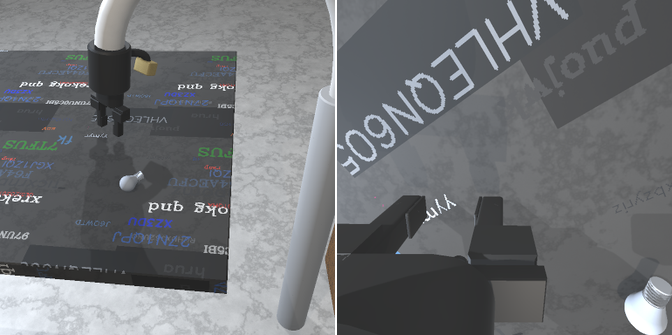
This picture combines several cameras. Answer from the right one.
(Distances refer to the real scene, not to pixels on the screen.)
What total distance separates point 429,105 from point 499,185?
0.206 ft

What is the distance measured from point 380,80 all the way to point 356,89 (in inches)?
0.62

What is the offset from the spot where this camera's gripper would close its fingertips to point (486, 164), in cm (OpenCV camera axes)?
(2.0, -2.5, 0.4)

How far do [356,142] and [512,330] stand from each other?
206mm

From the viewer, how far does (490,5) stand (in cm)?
9.1

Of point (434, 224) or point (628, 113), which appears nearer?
point (628, 113)

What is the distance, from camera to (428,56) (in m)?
0.101

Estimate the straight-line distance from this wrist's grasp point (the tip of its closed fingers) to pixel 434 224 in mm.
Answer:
37

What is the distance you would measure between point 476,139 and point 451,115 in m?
0.019

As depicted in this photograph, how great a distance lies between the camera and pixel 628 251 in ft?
0.461

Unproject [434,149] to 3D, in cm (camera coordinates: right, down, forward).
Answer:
(-4.2, -1.1, 12.1)

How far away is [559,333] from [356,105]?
244 millimetres

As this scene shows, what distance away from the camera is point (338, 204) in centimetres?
14.3

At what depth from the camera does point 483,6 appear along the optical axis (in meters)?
0.092

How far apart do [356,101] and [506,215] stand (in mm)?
113

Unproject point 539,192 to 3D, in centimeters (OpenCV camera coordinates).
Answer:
(2.3, 1.6, 12.8)

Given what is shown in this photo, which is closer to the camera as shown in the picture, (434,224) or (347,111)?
(347,111)

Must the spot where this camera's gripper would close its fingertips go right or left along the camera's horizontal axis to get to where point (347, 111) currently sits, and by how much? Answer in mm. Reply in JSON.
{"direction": "left", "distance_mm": 60}

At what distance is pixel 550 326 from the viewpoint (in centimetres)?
18.1

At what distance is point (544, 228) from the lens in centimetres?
13.8

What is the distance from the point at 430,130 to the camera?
0.382 ft

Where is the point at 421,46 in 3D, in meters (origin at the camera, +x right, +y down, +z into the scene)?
(-0.041, -0.061, 0.100)

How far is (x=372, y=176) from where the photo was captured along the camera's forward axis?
13.2 cm

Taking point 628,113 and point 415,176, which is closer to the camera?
point 628,113
